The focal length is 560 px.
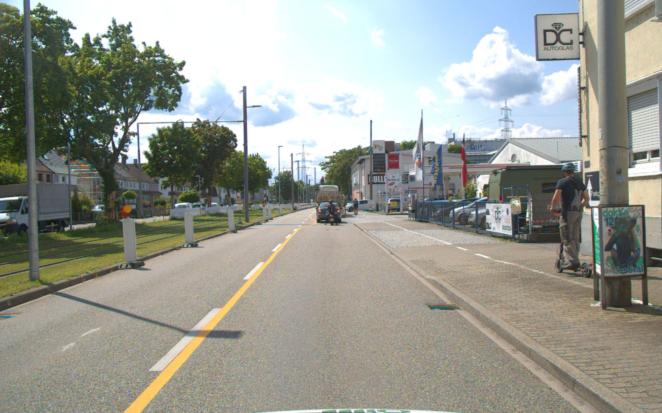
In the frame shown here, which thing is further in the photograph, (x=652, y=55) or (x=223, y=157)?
(x=223, y=157)

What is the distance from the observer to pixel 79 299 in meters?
9.48

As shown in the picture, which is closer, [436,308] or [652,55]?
[436,308]

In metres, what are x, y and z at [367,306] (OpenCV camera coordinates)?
(0.46, 1.46, 8.24)

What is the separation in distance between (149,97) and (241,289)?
32820mm

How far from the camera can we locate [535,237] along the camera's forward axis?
60.5 feet

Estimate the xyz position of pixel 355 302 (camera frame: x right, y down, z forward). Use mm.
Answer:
(294, 1478, 8695)

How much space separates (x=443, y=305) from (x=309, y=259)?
257 inches

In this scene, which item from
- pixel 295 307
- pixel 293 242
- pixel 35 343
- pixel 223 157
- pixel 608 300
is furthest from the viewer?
pixel 223 157

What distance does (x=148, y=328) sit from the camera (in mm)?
6862

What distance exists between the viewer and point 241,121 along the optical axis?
141 feet

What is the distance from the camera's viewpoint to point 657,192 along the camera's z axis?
33.9 feet

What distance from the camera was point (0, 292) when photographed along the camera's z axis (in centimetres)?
986

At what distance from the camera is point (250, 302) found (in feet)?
27.8

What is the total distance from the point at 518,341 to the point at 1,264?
14.6m

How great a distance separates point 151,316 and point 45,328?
1.29 metres

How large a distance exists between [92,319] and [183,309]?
3.94 feet

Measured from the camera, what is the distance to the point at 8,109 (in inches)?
984

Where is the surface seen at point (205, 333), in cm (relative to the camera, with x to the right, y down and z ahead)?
(-154, 146, 655)

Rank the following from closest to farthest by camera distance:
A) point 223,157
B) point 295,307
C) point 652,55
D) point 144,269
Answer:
1. point 295,307
2. point 652,55
3. point 144,269
4. point 223,157

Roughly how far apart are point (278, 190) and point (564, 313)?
68.4 metres

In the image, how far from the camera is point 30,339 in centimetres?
658

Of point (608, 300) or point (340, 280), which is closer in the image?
point (608, 300)
